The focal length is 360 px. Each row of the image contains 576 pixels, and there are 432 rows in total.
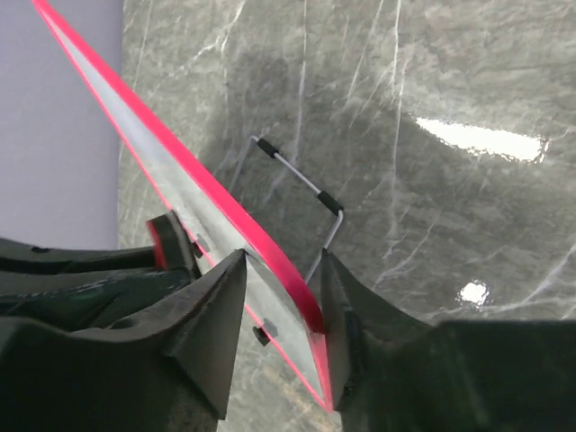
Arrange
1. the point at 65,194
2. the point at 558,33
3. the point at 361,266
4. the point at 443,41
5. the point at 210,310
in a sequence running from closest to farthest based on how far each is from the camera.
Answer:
the point at 210,310
the point at 558,33
the point at 443,41
the point at 361,266
the point at 65,194

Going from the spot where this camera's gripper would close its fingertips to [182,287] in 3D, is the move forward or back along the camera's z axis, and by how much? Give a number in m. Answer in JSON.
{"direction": "forward", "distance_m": 0.076}

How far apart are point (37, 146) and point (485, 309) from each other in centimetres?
72.4

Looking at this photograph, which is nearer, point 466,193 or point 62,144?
point 466,193

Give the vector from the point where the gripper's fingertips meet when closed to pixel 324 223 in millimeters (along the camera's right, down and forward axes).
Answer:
(34, -9, 193)

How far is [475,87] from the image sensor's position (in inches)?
9.39

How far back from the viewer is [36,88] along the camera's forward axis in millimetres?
593

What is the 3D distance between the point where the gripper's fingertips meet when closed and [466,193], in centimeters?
16.5

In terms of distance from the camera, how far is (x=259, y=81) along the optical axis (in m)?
0.388

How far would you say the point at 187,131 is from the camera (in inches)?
19.80

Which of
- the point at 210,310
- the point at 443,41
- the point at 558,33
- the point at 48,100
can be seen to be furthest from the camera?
the point at 48,100

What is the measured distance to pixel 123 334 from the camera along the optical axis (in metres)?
0.063

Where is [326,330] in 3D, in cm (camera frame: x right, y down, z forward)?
(1.0, 3.8, 11.6)

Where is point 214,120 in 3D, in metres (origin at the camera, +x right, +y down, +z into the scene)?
(-0.103, -0.121, 0.453)

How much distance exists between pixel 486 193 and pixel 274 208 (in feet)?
0.705

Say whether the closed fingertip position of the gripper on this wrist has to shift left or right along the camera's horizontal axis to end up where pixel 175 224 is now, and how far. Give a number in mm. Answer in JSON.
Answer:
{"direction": "left", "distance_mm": 67}

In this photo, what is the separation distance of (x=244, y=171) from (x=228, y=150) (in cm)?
4.0

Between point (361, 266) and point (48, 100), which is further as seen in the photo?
point (48, 100)

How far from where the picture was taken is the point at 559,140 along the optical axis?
0.209 meters

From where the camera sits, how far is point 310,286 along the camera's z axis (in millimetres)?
362

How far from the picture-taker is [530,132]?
0.219 meters

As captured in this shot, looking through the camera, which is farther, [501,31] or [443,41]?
[443,41]

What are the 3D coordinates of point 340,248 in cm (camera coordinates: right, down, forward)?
(4.3, 3.2, 33.2)

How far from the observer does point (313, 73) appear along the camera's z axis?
334mm

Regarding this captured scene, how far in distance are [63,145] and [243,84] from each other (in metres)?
0.440

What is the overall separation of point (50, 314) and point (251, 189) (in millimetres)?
254

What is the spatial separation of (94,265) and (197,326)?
16.3cm
